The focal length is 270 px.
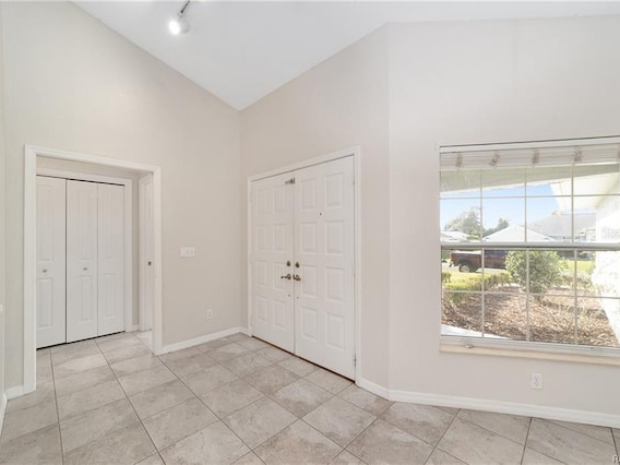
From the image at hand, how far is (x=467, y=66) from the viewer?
206 cm

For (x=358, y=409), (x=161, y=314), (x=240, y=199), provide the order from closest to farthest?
(x=358, y=409), (x=161, y=314), (x=240, y=199)

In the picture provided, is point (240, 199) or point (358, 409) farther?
point (240, 199)

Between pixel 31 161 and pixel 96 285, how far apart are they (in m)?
1.83

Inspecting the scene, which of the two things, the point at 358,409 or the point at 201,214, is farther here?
the point at 201,214

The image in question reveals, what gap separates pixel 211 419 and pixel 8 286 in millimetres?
2030

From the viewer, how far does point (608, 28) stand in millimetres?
1824

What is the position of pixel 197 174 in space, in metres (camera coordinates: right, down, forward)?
(-1.40, -0.73, 3.44)

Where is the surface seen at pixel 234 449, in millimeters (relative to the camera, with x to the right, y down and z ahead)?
(-474, 1363, 1736)

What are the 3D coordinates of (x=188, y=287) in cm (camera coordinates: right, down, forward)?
(-147, 67, 336)

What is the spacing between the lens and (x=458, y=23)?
6.79 feet

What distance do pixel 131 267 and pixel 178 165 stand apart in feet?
5.58

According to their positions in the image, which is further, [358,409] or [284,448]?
[358,409]

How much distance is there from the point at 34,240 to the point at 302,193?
2432 millimetres

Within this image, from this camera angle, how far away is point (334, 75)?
262cm

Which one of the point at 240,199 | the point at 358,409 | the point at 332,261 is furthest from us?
the point at 240,199

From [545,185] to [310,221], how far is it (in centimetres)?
199

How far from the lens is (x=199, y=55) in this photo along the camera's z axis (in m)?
3.00

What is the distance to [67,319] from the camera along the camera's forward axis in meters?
3.44

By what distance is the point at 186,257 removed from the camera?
3352mm

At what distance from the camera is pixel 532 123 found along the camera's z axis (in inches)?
76.7

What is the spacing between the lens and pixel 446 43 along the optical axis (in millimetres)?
2096

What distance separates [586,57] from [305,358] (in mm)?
3403
